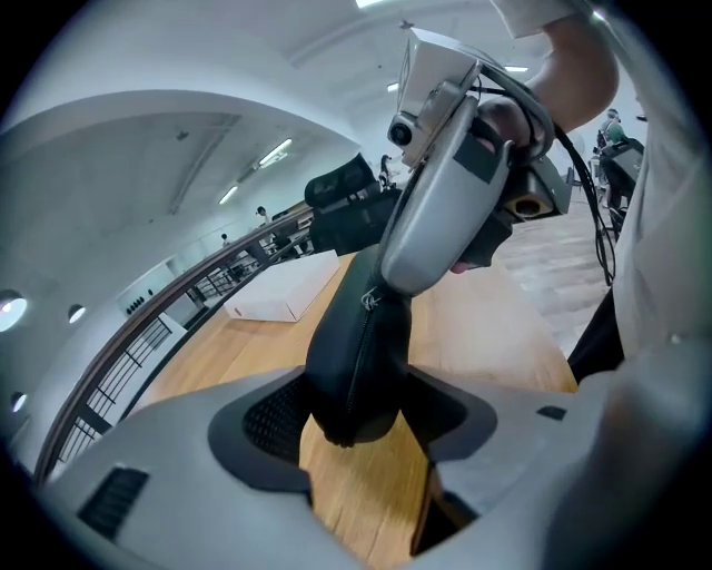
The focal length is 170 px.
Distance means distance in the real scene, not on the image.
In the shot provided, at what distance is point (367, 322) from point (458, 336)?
0.511 feet

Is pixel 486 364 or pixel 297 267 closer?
pixel 486 364

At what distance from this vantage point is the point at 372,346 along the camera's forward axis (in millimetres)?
87

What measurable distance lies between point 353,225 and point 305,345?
1.952ft

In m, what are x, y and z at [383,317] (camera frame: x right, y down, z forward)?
(0.017, 0.020, 0.095)

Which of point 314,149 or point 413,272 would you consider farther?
point 314,149

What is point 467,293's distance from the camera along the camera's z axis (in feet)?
0.762

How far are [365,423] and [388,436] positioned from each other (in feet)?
0.264

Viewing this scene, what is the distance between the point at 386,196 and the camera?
63.6 centimetres

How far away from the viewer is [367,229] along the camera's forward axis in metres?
0.704

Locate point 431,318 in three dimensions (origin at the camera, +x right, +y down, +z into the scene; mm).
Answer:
(108, 50, 223)

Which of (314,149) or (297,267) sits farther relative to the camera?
(314,149)

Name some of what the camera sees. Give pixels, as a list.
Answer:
- black glasses case [354, 357]

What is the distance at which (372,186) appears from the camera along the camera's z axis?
638 millimetres

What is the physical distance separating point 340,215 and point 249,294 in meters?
0.532

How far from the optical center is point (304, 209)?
1450 mm

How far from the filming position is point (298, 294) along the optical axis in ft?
1.132

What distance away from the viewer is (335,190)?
2.211 ft
